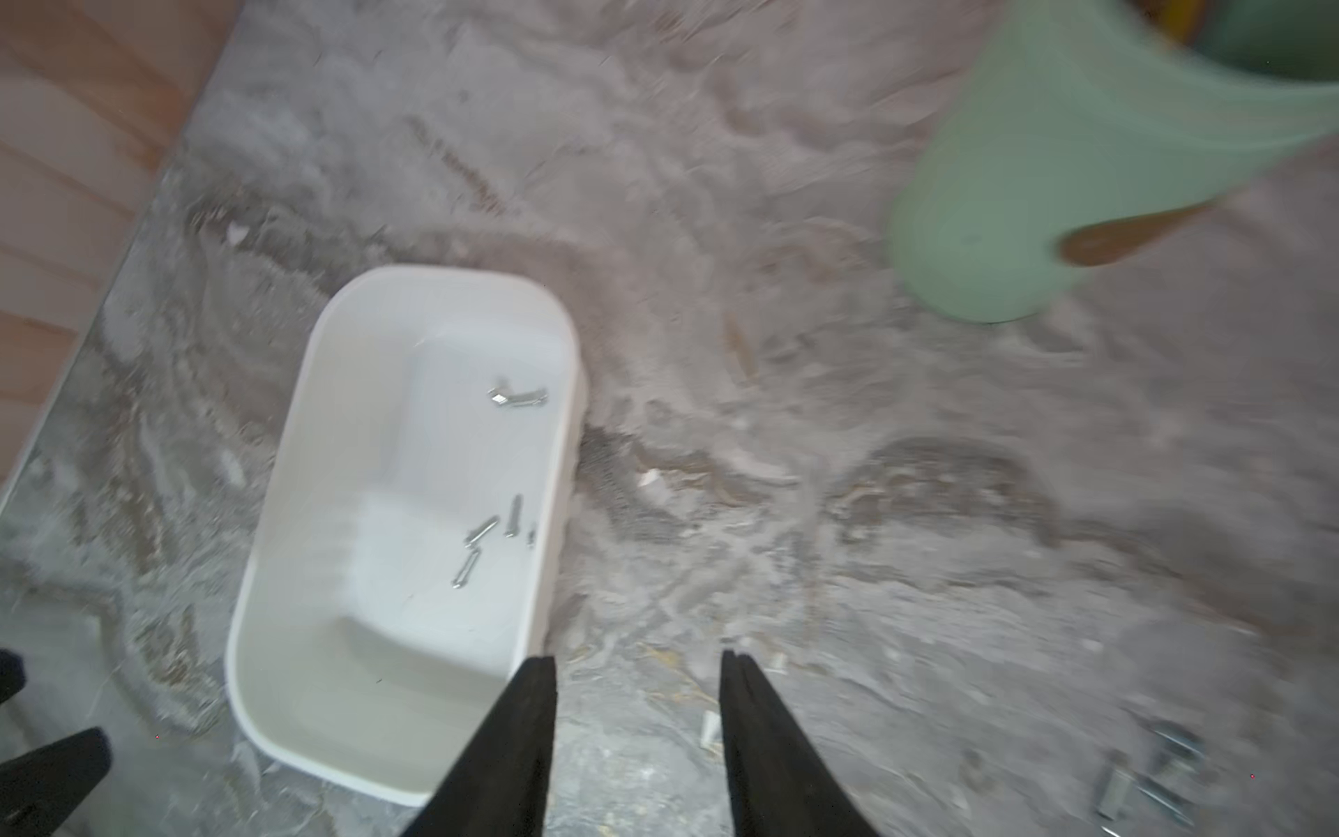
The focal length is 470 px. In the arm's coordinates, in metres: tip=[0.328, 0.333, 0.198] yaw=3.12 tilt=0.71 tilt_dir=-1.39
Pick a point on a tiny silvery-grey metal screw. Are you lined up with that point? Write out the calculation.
Tiny silvery-grey metal screw: at (476, 550)
Spot straight below the gripper: (700, 581)
Offset right in the image ≈ -0.139 m
Offset up in the image ≈ 0.014 m
Image right, in the arm's axes = (cos(yaw), sin(yaw)) = (cos(3.12), sin(3.12)) = (-1.000, 0.022)
Image up, in the arm's axes = (-sin(yaw), cos(yaw)) = (-0.022, -1.000)
Move = offset right × image right + offset up × image up = -0.139 × (-1.000, 0.022) + 0.014 × (-0.022, -1.000) = (0.139, -0.017) m
New position = tip + move = (0.328, 0.333) + (0.139, -0.017) = (0.467, 0.316) m
Length of the move = √(0.139² + (-0.017)²) = 0.140 m
Lined up (within 0.02 m)? 0.140 ≥ 0.02, so no
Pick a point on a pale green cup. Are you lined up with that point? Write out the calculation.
Pale green cup: at (1099, 126)
Spot straight below the gripper: (700, 581)
Offset right in the image ≈ 0.147 m
Offset up in the image ≈ 0.153 m
Image right, in the arm's axes = (cos(yaw), sin(yaw)) = (cos(3.12), sin(3.12)) = (-1.000, 0.022)
Image up, in the arm's axes = (-sin(yaw), cos(yaw)) = (-0.022, -1.000)
Move = offset right × image right + offset up × image up = 0.147 × (-1.000, 0.022) + 0.153 × (-0.022, -1.000) = (-0.150, -0.150) m
New position = tip + move = (0.328, 0.333) + (-0.150, -0.150) = (0.178, 0.183) m
Length of the move = √((-0.150)² + (-0.150)²) = 0.212 m
Lined up (within 0.02 m)? 0.212 ≥ 0.02, so no
